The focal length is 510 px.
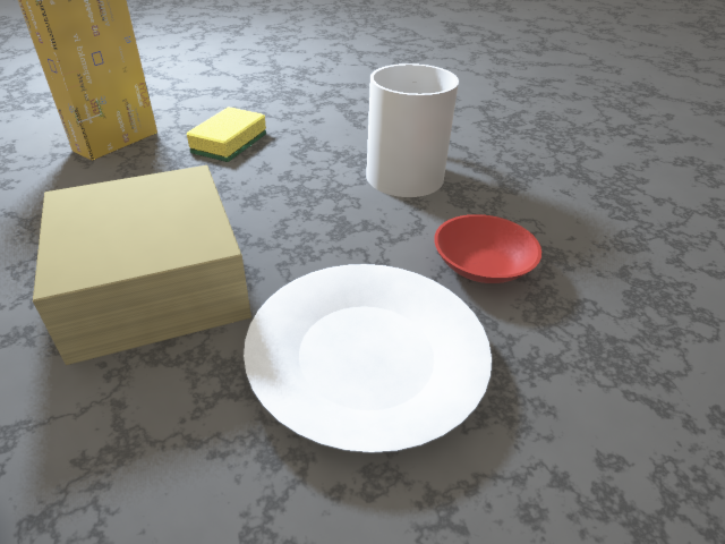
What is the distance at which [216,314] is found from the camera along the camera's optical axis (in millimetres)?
391

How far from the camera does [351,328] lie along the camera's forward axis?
39.8cm

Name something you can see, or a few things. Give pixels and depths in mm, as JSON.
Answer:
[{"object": "box", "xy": [136, 263], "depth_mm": 355}, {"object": "sponge", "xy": [227, 134], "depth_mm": 602}, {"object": "bowl", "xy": [487, 248], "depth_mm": 482}, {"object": "mug", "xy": [409, 128], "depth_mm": 506}]

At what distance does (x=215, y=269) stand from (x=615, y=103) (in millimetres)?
675

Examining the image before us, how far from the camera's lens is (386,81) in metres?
0.551

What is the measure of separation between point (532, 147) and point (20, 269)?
1.898 feet

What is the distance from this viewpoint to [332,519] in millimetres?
289

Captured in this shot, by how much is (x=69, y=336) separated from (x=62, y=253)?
6.0cm

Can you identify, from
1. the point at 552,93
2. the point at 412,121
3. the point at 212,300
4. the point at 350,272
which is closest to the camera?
the point at 212,300

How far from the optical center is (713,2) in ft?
4.208

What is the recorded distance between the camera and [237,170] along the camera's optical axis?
0.591 meters

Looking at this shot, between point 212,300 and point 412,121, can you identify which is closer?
point 212,300

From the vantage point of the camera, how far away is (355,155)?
24.64 inches

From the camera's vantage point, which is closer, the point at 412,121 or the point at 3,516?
the point at 3,516

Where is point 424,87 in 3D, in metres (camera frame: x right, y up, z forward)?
(0.067, 0.200, 0.562)

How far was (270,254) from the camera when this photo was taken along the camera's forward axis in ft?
1.550

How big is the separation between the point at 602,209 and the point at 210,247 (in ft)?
1.332

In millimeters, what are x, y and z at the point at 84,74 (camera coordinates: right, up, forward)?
(-305, 217, 553)
